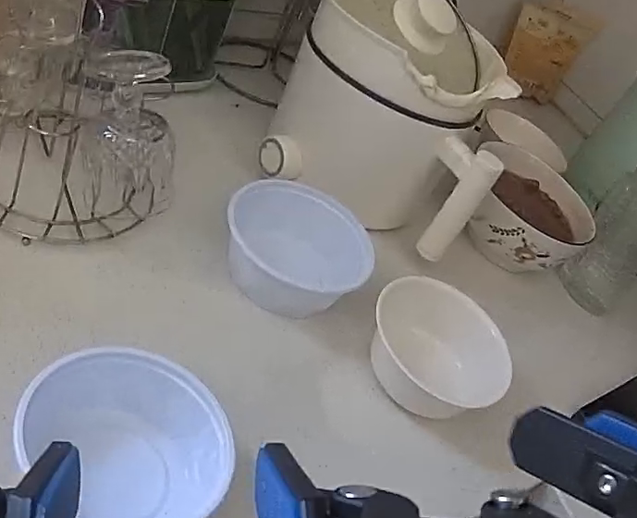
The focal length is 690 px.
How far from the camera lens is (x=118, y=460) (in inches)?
14.81

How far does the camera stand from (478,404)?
47.4 centimetres

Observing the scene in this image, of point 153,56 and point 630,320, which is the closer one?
point 153,56

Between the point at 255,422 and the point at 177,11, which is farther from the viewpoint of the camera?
the point at 177,11

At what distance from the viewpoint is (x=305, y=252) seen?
1.868ft

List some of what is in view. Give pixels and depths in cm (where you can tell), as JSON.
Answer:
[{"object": "white cooker", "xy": [392, 104], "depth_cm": 53.9}, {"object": "wire glass rack", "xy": [67, 162]}, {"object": "white plastic bowl", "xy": [126, 447], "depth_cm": 38.4}, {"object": "white ceramic bowl", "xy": [438, 343], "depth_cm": 55.2}]

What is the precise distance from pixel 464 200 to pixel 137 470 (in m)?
0.341

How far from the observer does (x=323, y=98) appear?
56.6 cm

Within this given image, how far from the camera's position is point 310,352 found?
50.1cm

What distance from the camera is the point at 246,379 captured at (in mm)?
459

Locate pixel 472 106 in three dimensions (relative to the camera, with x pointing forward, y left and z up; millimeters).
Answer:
(562, -132, 126)

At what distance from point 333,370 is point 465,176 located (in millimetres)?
194

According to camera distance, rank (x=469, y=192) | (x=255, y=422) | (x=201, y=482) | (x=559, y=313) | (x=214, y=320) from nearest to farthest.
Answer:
(x=201, y=482), (x=255, y=422), (x=214, y=320), (x=469, y=192), (x=559, y=313)

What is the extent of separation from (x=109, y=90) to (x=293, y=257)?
0.202 m

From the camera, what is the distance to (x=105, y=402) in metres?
0.393

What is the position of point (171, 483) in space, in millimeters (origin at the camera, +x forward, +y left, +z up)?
(377, 81, -129)

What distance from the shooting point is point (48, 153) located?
0.532 m

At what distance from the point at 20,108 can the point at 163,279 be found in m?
0.178
